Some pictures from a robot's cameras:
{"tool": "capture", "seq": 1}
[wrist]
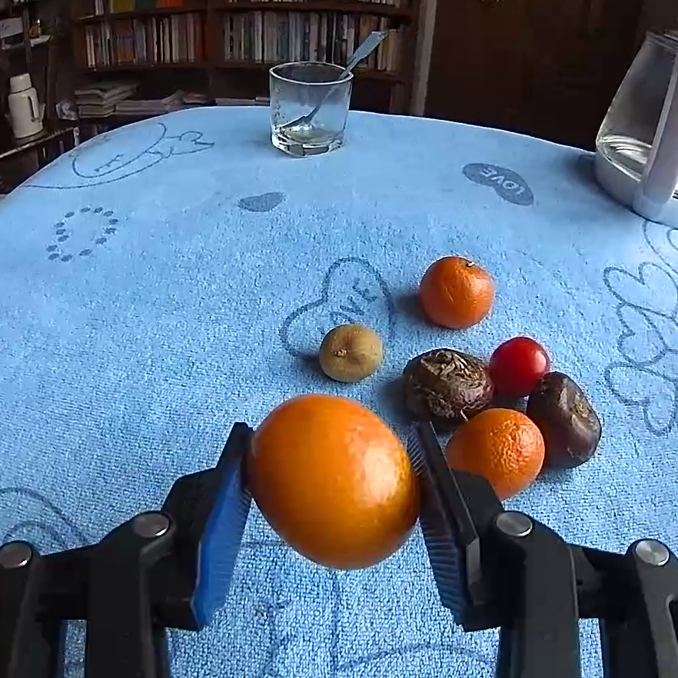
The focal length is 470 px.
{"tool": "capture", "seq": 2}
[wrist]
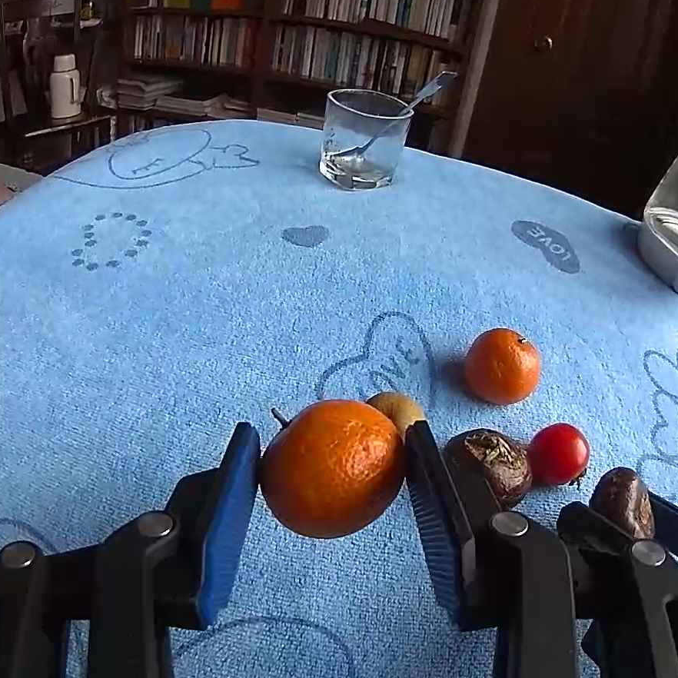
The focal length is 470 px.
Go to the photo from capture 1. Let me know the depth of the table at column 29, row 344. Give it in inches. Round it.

roughly 8 inches

